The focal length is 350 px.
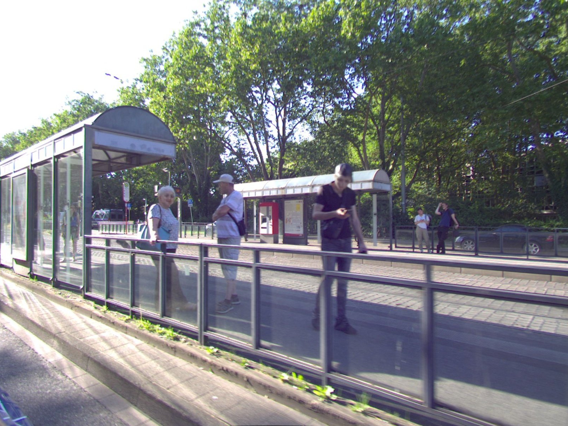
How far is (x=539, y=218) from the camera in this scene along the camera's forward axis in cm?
2589

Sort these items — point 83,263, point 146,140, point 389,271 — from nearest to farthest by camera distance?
1. point 146,140
2. point 83,263
3. point 389,271

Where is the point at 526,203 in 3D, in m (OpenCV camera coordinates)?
(16.02, -0.59, 24.05)

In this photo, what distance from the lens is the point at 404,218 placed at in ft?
88.4

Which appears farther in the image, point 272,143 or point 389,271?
point 272,143

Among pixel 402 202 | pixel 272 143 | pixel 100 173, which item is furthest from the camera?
pixel 272 143

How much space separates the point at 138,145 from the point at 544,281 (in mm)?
9528

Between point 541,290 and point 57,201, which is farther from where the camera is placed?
point 541,290

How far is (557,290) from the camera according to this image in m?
7.68

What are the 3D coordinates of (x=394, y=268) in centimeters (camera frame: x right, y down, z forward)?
(338, 165, 1100)

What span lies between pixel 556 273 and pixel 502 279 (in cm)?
114

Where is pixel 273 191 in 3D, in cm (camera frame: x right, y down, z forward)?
(-49, -94, 1598)

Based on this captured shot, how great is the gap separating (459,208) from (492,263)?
1771cm

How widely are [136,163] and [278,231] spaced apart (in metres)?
10.9

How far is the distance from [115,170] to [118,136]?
2668mm

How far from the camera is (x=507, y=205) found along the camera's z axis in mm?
25119

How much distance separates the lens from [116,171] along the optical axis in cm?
819

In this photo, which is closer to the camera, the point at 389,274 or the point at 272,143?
the point at 389,274

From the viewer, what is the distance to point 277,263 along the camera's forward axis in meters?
12.1

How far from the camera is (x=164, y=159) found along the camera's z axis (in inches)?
266

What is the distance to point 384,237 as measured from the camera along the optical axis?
2693 cm

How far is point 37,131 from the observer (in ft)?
190

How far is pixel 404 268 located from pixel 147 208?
8680mm
